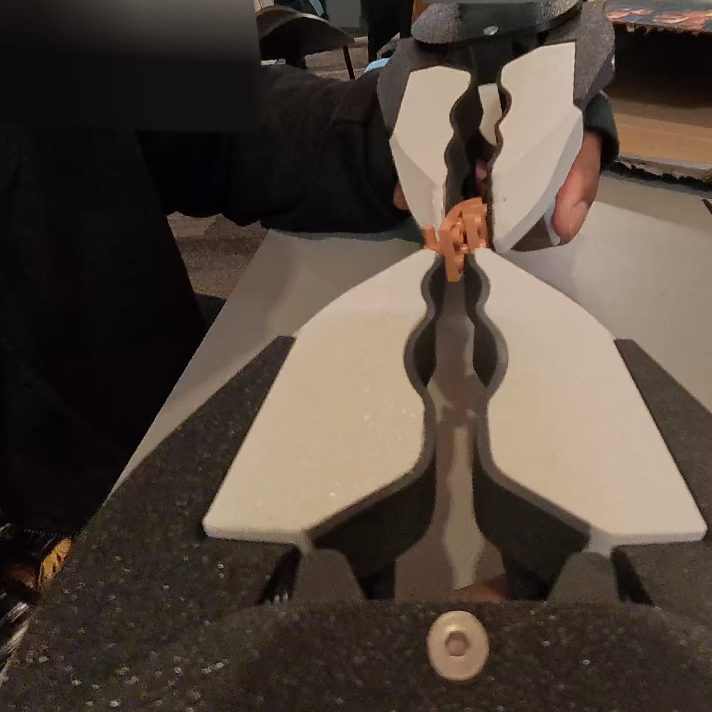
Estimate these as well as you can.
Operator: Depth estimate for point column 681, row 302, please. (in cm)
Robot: Roughly 24.6 centimetres
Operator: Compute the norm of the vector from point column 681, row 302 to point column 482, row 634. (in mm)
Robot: Roughly 257 millimetres
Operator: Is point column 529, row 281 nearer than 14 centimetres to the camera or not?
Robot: Yes
